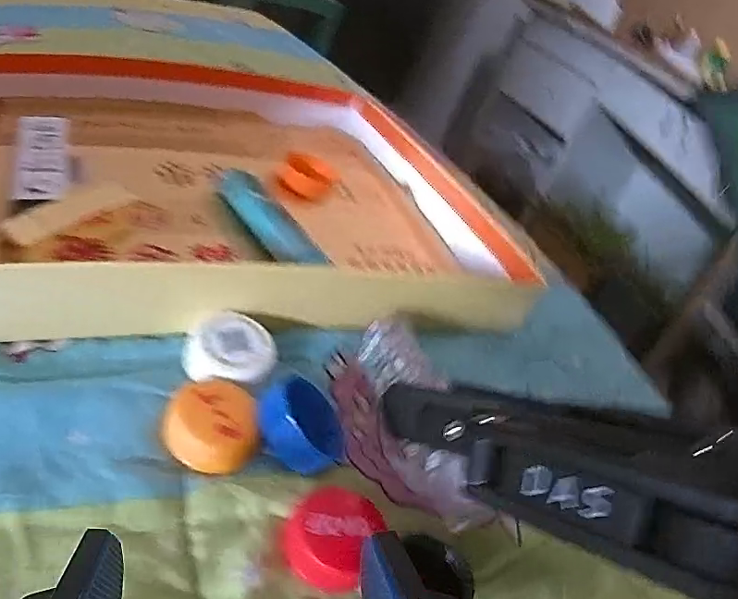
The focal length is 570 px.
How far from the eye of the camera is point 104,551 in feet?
0.304

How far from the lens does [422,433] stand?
6.97 inches

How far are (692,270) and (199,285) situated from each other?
5.000ft

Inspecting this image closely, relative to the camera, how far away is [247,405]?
172 mm

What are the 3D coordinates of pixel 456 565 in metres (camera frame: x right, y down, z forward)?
(0.028, 0.076, 0.154)

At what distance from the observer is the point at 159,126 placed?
326 mm

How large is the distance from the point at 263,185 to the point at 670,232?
58.72 inches

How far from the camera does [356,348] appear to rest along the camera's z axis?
23.4cm

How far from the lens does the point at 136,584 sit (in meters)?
0.123

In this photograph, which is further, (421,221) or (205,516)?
(421,221)

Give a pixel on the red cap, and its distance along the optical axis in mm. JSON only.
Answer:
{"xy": [332, 533], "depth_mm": 148}

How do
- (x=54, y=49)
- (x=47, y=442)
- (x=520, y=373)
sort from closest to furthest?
(x=47, y=442) < (x=520, y=373) < (x=54, y=49)

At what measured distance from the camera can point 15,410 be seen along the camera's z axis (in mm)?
143

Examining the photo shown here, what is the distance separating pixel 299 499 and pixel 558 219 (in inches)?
56.23

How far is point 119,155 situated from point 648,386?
342 mm

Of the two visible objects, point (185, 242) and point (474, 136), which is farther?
point (474, 136)

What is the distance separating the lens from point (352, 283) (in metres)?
0.220

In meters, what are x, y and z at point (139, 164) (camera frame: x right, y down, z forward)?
(-0.114, -0.073, 0.272)
